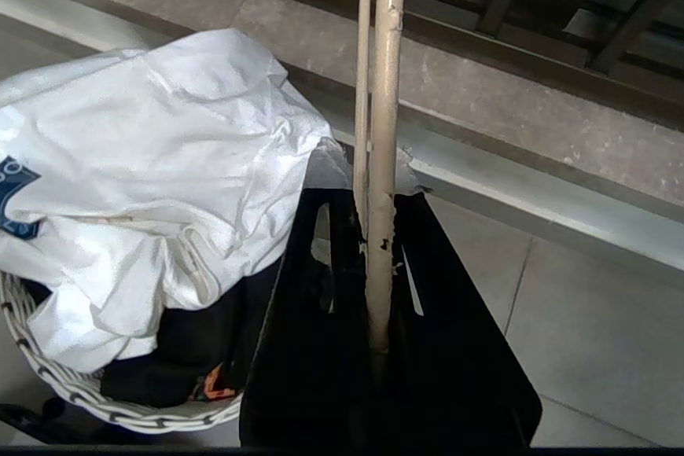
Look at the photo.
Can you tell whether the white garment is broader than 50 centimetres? no
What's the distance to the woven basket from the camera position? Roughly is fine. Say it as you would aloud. forty-four centimetres
